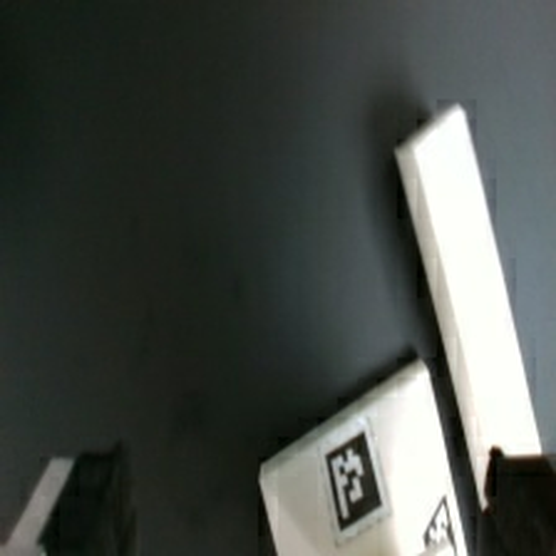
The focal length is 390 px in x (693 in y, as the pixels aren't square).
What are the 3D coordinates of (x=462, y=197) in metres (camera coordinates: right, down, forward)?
(0.072, -0.017, 0.156)

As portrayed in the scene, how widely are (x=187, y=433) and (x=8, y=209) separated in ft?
0.360

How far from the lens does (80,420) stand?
0.204 metres

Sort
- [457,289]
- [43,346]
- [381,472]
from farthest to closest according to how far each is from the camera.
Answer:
[43,346] → [381,472] → [457,289]

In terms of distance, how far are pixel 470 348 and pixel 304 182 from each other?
0.083m

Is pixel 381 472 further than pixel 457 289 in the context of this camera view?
Yes

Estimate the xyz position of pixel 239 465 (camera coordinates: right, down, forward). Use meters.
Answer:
(-0.022, 0.056, 0.202)

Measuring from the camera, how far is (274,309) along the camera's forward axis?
0.195 metres

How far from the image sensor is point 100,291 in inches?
7.81

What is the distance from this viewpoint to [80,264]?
0.649 feet

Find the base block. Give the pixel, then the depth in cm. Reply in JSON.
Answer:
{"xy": [361, 472], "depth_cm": 18.1}

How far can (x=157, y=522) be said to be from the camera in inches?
8.12

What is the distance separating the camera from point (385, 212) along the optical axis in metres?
0.188

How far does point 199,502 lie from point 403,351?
11.3 centimetres

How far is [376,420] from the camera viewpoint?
185 millimetres

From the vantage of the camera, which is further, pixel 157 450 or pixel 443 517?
pixel 157 450

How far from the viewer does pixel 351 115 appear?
7.31 inches
